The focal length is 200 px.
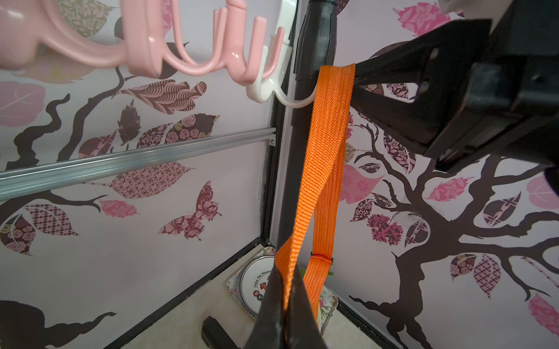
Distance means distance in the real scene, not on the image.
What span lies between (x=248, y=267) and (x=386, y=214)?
463mm

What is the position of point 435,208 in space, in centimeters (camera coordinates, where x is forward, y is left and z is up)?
(45.5, -36.0, -8.9)

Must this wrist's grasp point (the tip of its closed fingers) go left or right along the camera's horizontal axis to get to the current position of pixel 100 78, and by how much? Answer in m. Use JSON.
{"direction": "left", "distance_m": 0.293}

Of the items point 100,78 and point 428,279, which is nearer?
point 100,78

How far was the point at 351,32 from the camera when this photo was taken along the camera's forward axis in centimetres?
47.5

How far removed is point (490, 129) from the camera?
9.3 cm

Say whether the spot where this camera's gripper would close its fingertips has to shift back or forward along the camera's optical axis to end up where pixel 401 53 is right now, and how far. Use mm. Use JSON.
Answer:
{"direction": "forward", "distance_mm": 40}

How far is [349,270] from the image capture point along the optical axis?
64.2 centimetres

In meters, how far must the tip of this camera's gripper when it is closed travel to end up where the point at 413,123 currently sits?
0.12

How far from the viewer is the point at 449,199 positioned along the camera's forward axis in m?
0.43

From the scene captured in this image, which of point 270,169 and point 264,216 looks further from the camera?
point 264,216

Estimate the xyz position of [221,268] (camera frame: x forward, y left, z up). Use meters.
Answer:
(0.685, 0.210, -0.333)

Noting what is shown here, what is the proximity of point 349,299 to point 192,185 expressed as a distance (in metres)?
0.62

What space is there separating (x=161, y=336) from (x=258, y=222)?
1.439 feet

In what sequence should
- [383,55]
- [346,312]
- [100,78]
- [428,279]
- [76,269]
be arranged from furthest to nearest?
[346,312]
[428,279]
[76,269]
[100,78]
[383,55]

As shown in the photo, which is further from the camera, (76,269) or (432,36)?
(76,269)

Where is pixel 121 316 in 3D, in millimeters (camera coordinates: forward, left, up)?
(483, 396, -345)

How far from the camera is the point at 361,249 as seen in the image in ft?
1.97

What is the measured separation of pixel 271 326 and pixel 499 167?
20.78 inches

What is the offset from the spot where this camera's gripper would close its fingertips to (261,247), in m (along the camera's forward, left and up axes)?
(0.687, 0.079, -0.248)

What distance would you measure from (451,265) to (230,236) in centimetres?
64.2

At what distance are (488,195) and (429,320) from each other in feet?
1.14

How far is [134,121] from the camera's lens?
375mm

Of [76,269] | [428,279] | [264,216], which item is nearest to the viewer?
[76,269]

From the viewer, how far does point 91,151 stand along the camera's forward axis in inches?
13.48

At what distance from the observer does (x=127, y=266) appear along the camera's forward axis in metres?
0.46

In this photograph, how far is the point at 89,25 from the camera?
284mm
